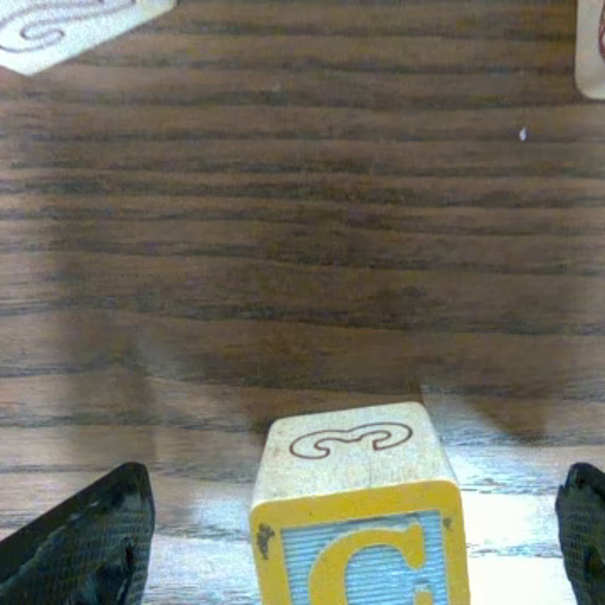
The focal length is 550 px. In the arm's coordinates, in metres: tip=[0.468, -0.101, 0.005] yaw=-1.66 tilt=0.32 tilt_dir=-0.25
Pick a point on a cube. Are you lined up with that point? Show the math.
Cube: at (357, 510)
Spot straight below the gripper: (346, 496)
Gap right in the image ≈ 0.000 m
Gap up in the image ≈ 0.008 m, after correcting for the viewing angle (in raw pixels, the point is below the landing spot)
Image right, in the arm's axes = (cos(yaw), sin(yaw)) = (cos(-1.66), sin(-1.66)) = (-0.089, -0.996)
Image up, in the arm's axes = (-sin(yaw), cos(yaw)) = (0.996, -0.089)
Move = gap right × image right + gap up × image up = 0.000 × (-0.089, -0.996) + 0.008 × (0.996, -0.089) = (0.008, -0.001) m
Target = tip + move = (0.468, -0.101) + (0.008, -0.001) = (0.476, -0.102) m
Distance to move = √(0.008² + (-0.001)²) = 0.008 m
Lined up (within 0.02 m)? 0.008 < 0.02, so yes
